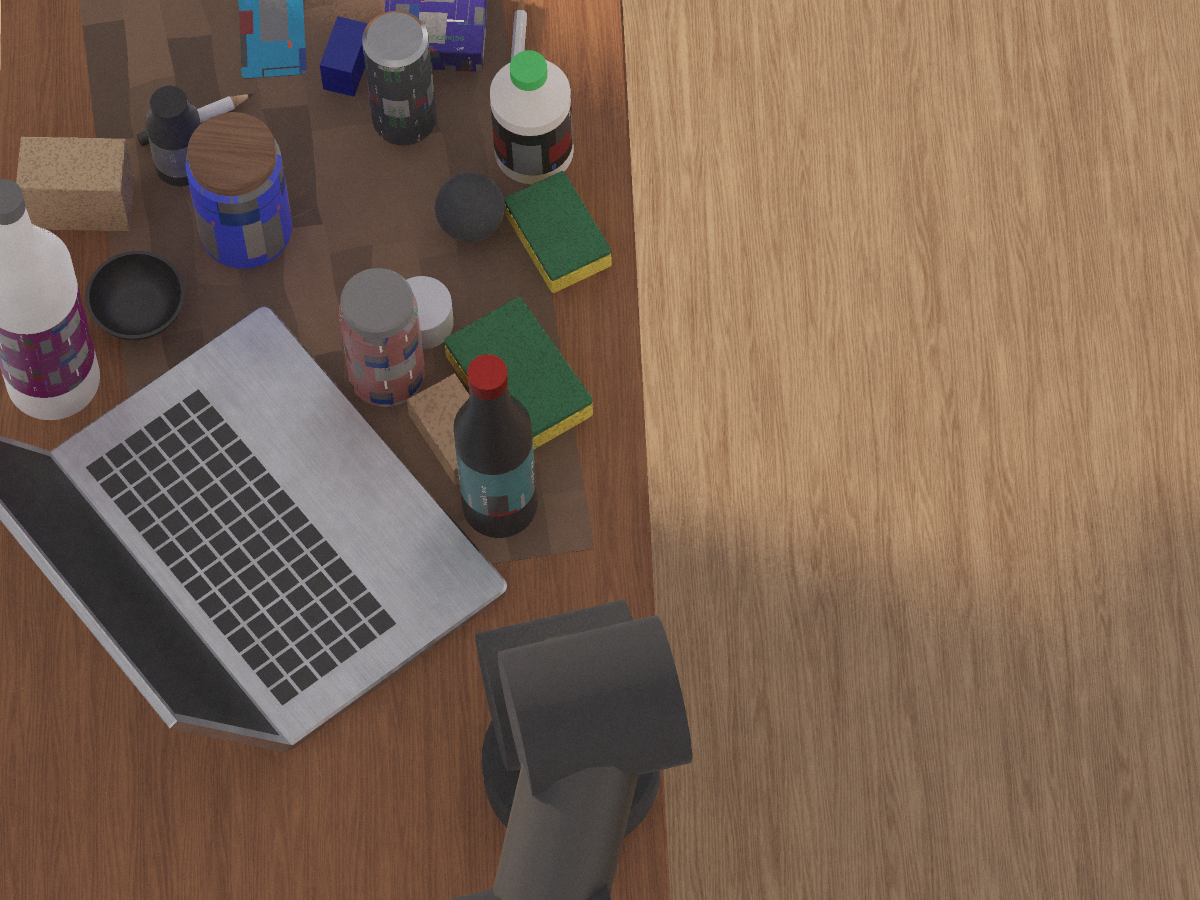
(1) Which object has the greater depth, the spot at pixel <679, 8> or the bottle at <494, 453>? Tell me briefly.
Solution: It's the spot at pixel <679, 8>.
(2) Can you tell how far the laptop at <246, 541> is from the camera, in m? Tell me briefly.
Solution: The laptop at <246, 541> sits about 3.75 metres away.
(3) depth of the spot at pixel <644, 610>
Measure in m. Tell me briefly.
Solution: It's 3.73 metres away.
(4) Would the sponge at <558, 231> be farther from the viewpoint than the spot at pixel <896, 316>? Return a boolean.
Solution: false
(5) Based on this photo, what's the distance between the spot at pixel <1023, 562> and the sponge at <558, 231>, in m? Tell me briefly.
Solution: Estimated: 0.97 metres.
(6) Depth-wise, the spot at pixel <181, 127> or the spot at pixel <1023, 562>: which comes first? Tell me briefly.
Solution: It's the spot at pixel <181, 127>.
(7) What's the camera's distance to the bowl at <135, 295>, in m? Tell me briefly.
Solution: I'd estimate 3.86 metres.
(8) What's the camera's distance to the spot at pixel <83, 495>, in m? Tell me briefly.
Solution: Its depth is about 3.76 metres.
